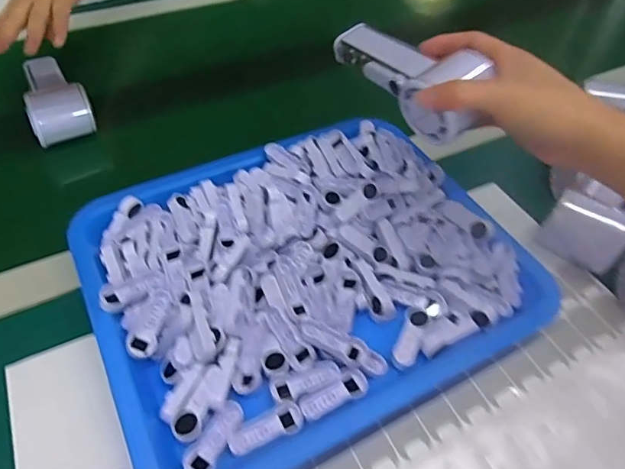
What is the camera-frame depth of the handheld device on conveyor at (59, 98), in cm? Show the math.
Edges: (41, 57), (68, 141)
Actual size parallel to the image plane ~ 9.8 cm
Size in pixels = sqrt((68 - 41)**2 + (141 - 57)**2) = 88 px
Focal length ~ 490 px
Depth = focal length * actual size / size in pixels = 490 * 9.8 / 88 = 54.6 cm
